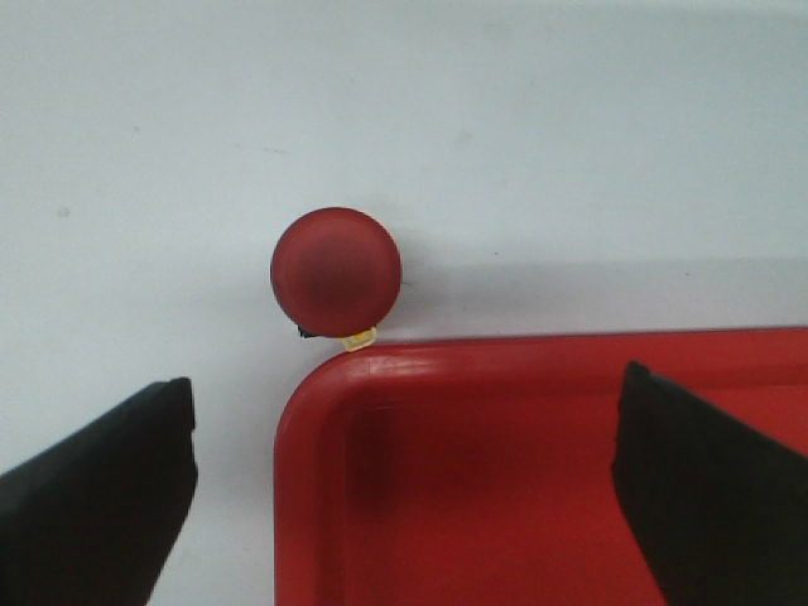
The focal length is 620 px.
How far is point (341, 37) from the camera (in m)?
0.268
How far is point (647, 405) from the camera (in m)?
0.094
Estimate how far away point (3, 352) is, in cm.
23.5
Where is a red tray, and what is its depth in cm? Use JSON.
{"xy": [445, 467], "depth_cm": 25.0}
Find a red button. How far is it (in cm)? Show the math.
Pixel: (335, 272)
Endpoints: (270, 272), (400, 272)
Size in pixels = 400 - 270 = 130 px
Actual size ≈ 3.8 cm
Distance = focal length · actual size / size in pixels = 620 · 3.8 / 130 = 18.1 cm
